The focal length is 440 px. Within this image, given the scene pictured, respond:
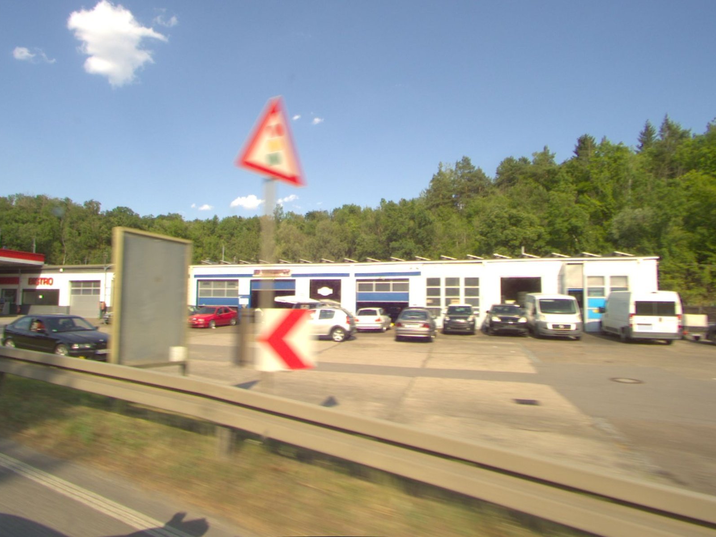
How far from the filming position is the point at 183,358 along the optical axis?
21.5ft

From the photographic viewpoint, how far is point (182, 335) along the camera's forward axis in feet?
21.4

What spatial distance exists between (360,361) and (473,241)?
6377 centimetres

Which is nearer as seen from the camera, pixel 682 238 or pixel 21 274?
pixel 21 274

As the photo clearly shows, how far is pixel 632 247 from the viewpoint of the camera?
55810mm

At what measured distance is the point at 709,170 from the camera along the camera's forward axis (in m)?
60.8

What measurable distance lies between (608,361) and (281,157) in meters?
15.5

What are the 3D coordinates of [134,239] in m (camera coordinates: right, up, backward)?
(-3.09, 0.39, -5.90)

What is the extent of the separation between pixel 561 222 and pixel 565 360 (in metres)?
48.2

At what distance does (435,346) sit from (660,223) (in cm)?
4249

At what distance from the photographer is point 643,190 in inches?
2301

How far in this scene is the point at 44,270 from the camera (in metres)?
37.6

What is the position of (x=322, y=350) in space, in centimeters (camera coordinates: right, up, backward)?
(-143, -315, -1738)

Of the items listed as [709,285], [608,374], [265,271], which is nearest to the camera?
[608,374]

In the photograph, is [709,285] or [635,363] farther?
[709,285]

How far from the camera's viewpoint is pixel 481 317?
93.2 feet

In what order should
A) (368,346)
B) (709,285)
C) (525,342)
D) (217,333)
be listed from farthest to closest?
(709,285) → (217,333) → (525,342) → (368,346)

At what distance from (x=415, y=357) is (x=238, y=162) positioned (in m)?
13.8

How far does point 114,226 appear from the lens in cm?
564

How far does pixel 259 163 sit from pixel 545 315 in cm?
2173

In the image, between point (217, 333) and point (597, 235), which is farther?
point (597, 235)

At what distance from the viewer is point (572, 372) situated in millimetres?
13453

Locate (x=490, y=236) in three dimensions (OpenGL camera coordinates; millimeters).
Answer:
(18470, 4332, -62954)
